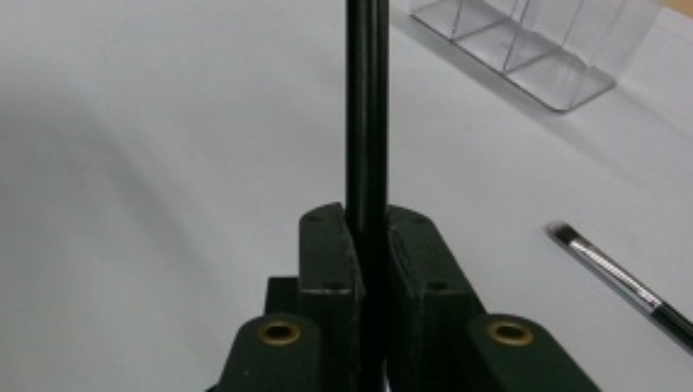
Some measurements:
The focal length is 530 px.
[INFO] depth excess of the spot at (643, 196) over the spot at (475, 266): 38 millimeters.
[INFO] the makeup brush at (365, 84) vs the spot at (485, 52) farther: The spot at (485, 52).
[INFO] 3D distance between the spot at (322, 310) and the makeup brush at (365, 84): 33 millimeters.
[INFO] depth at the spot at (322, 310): 70 millimeters.
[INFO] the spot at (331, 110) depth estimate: 286 millimeters.
